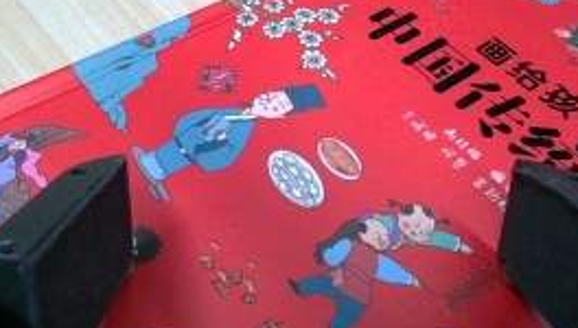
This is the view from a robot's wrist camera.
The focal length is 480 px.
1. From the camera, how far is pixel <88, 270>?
About 69 mm.
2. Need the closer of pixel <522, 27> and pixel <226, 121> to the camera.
Pixel <226, 121> is closer.
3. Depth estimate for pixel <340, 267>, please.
It's 102 mm away.
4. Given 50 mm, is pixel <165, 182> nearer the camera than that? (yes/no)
No.
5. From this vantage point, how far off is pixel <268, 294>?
It's roughly 98 mm from the lens.
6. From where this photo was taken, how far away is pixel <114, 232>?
Close to 79 mm.
